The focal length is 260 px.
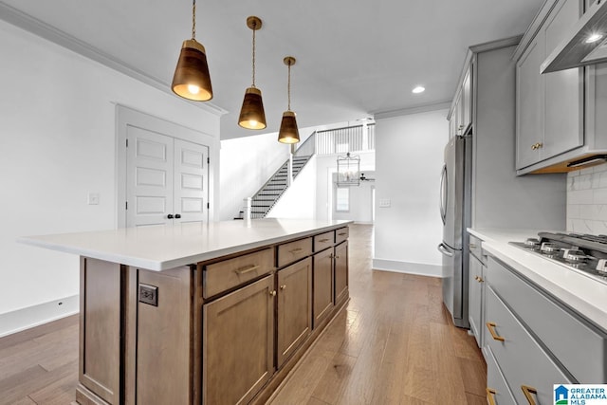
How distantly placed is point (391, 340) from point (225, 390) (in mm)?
1481

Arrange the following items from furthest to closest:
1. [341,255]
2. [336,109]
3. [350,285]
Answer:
[336,109] > [350,285] > [341,255]

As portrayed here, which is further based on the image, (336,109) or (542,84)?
(336,109)

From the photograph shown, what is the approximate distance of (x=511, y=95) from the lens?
2160 millimetres

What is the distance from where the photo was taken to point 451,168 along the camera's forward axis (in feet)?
8.07

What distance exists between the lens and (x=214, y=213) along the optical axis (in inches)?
173

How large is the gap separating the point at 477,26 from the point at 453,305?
8.08 ft

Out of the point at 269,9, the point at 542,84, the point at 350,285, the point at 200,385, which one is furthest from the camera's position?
the point at 350,285

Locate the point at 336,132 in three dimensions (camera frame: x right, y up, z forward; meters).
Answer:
(1.20, 2.58, 9.38)

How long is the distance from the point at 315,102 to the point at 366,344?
11.0ft

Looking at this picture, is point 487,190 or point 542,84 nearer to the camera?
point 542,84

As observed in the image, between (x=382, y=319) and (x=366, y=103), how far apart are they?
3037mm

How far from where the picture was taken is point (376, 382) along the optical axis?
62.4 inches

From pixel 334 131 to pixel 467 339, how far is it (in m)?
8.18

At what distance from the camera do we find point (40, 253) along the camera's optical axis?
7.72 feet

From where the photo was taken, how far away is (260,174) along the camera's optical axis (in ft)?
26.5

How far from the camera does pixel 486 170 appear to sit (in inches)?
87.4

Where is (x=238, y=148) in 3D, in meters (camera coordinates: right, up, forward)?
(-1.79, 1.49, 7.03)

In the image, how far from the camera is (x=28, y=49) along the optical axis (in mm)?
2262

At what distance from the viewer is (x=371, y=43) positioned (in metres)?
2.48

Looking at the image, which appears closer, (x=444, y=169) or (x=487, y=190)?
(x=487, y=190)

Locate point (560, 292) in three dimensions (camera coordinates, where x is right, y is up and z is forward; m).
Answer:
(0.67, -0.24, 0.67)

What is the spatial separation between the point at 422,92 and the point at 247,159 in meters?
5.09
